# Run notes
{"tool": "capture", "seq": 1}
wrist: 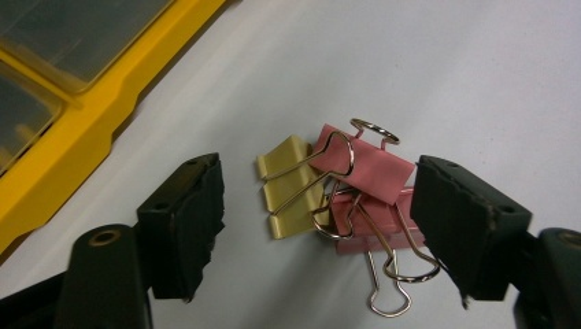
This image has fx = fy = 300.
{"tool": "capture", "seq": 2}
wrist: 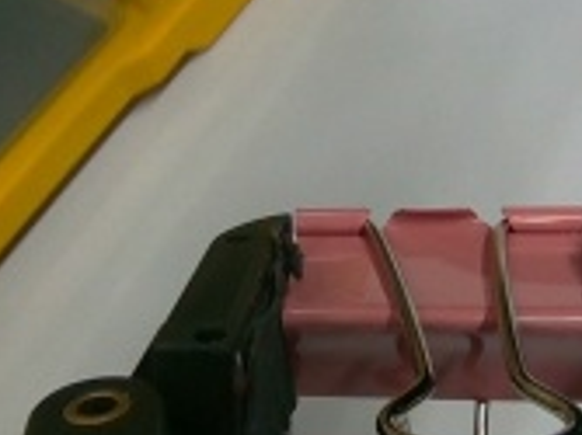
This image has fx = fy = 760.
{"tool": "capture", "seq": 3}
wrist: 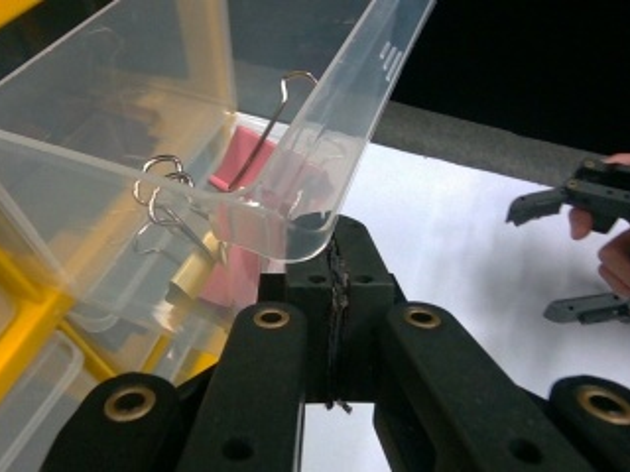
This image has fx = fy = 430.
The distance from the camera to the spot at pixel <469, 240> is 444mm.
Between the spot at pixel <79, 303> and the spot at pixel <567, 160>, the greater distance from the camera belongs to the spot at pixel <567, 160>.
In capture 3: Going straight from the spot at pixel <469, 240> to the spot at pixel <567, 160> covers 1120mm.
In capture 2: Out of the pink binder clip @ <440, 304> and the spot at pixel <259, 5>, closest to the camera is the pink binder clip @ <440, 304>.
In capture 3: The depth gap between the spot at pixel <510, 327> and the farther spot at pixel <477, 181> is 104mm.
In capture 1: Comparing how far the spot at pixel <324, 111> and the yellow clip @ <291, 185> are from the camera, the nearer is the yellow clip @ <291, 185>.
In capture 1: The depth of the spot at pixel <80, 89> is 139mm.
